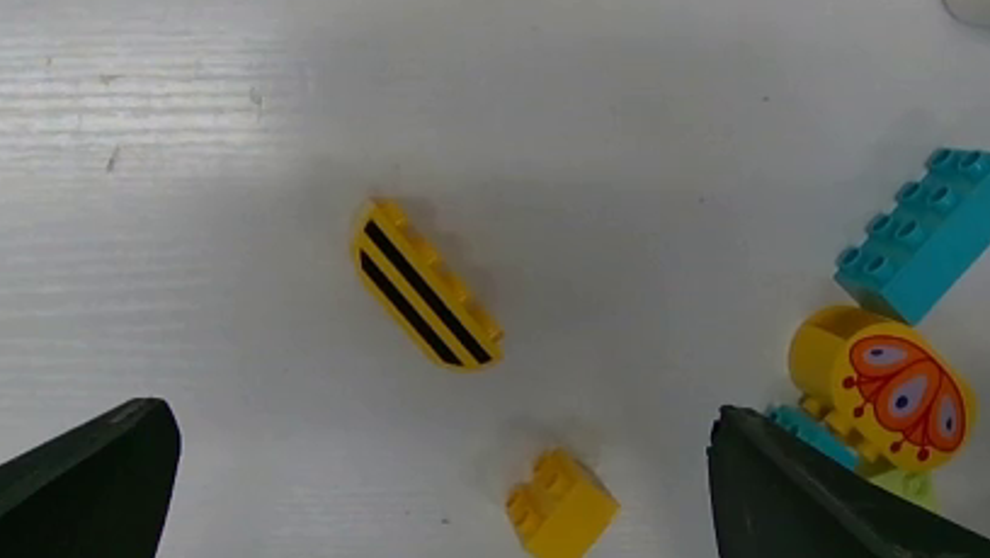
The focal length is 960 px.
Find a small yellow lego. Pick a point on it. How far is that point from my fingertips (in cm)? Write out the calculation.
Where the fingertips would meet: pixel (427, 426), depth ≈ 14.9 cm
Small yellow lego: pixel (559, 515), depth ≈ 31.9 cm
Forward = object depth - fingertip depth = 31.9 - 14.9 = 17.0 cm
Right of the fingertips ≈ 3.7 cm
Down from the fingertips ≈ 4.9 cm
Straight-line distance = √(forward² + right² + down²) = √(17.0² + 3.7² + 4.9²) = 18.1 cm
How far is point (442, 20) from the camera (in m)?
0.31
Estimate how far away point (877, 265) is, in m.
0.33
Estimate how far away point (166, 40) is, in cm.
29.6
